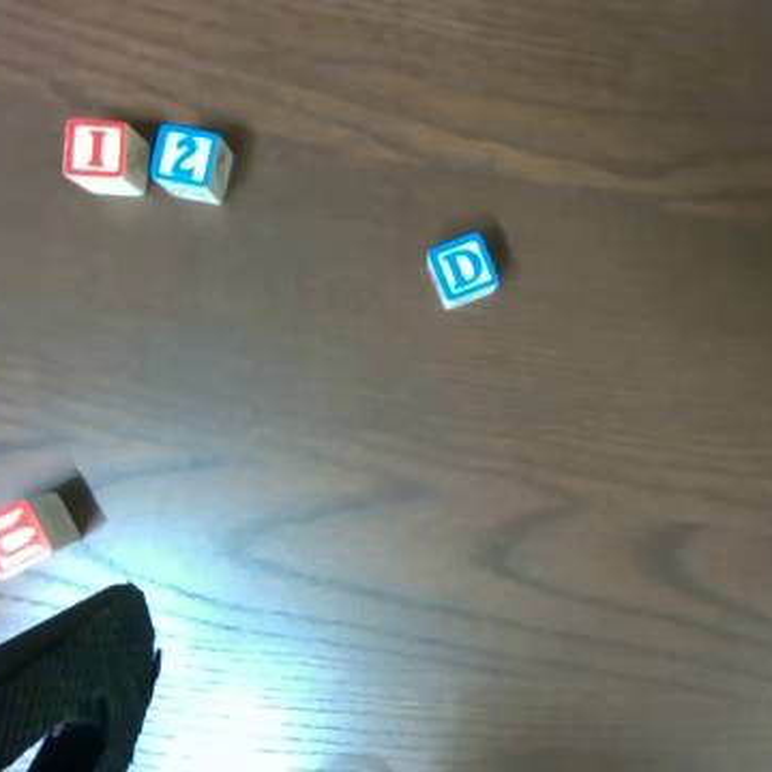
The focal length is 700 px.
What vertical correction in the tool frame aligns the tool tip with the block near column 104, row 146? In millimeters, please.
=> Move the gripper 35 mm up.
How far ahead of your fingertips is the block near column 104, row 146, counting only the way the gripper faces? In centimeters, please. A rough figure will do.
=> About 29 cm.
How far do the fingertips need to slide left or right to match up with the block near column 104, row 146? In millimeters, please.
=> 193 mm to the left, approximately.
